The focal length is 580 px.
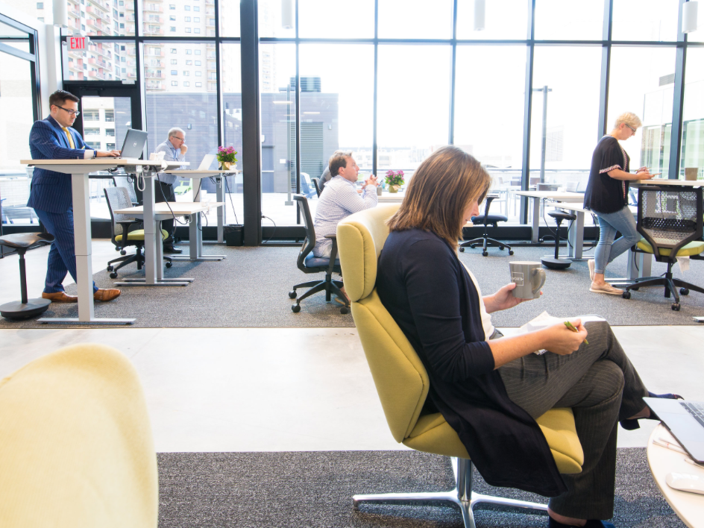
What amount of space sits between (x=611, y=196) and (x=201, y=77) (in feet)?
19.0

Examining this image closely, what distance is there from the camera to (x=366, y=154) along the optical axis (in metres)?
8.55

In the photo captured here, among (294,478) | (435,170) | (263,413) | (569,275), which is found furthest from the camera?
(569,275)

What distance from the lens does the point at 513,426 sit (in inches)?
56.2

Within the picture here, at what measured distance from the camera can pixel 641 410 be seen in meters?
1.65

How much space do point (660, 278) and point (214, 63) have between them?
623 cm

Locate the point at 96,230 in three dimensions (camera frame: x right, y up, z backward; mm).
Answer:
(-3719, 495, -8412)

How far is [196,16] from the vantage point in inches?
317

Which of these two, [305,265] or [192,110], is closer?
[305,265]

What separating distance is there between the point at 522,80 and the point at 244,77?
3.91 metres

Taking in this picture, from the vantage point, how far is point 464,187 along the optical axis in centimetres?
158

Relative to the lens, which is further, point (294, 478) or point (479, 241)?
point (479, 241)

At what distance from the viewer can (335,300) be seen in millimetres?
4760

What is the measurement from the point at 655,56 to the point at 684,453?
28.1 ft

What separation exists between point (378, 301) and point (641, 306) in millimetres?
3753

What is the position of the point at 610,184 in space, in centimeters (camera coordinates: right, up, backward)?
(212, 65, -483)

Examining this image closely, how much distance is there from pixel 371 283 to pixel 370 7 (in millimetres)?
7603

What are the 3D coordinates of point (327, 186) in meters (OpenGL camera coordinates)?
(-0.18, 0.57, -4.27)

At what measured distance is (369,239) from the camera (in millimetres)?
1498

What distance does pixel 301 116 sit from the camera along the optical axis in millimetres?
8485

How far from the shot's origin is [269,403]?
263cm

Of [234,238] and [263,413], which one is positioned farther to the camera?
[234,238]

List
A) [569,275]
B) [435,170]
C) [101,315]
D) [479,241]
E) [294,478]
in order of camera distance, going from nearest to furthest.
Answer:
[435,170]
[294,478]
[101,315]
[569,275]
[479,241]
